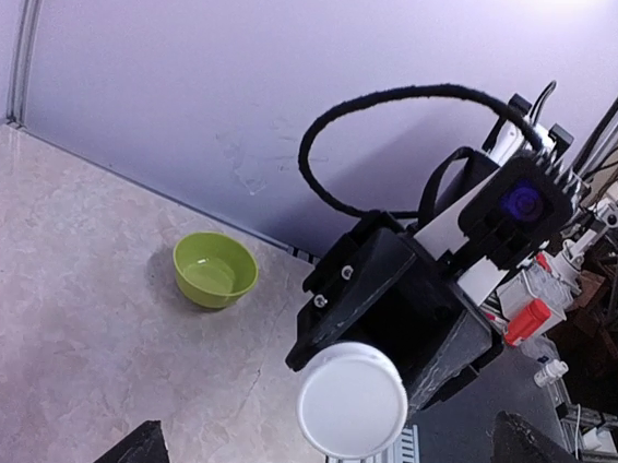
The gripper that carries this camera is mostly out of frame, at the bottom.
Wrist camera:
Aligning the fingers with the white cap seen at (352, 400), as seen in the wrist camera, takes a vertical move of 13 millimeters up.
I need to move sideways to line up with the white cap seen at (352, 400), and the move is 5 millimeters right.
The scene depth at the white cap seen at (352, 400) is 93 millimeters.
